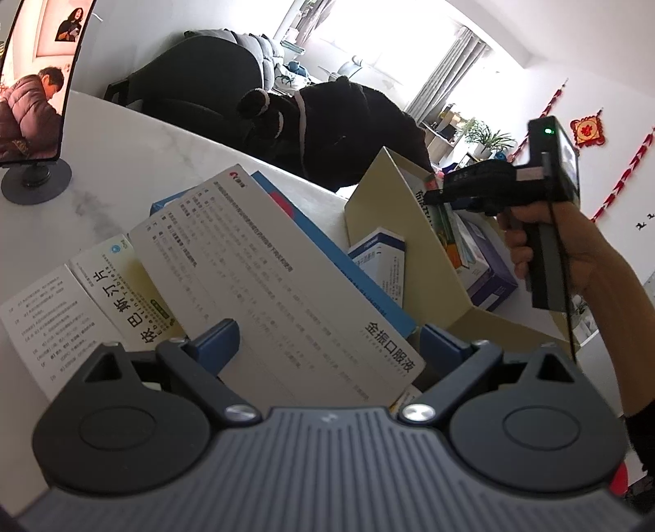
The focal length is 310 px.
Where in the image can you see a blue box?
(344, 267)

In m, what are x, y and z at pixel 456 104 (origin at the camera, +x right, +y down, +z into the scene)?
(1.969, -2.347, 4.052)

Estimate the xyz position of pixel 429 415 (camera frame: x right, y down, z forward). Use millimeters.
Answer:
(23, 37, 60)

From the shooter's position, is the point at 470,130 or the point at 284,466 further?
the point at 470,130

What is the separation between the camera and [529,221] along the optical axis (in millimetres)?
234

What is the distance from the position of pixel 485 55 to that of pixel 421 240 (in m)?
5.093

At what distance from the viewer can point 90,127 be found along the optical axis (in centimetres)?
27.8

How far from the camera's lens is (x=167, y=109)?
0.879m

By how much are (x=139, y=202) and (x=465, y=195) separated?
31.7 cm

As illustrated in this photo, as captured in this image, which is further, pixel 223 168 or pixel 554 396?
pixel 223 168

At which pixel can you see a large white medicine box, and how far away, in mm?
(266, 286), 168 mm

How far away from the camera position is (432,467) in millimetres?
44

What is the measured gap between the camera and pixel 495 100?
10.659 ft

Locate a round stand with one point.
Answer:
[37,184]

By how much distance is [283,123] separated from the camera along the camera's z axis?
799 millimetres

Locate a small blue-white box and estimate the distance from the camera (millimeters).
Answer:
[380, 266], 242 millimeters

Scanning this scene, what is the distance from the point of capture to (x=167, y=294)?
0.505 ft

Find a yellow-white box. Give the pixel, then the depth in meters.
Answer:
[119,295], 0.156 meters

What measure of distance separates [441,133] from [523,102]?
1.524m

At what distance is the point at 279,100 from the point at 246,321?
2.545 feet

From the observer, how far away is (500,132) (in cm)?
304.3

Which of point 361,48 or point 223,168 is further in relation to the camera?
point 361,48
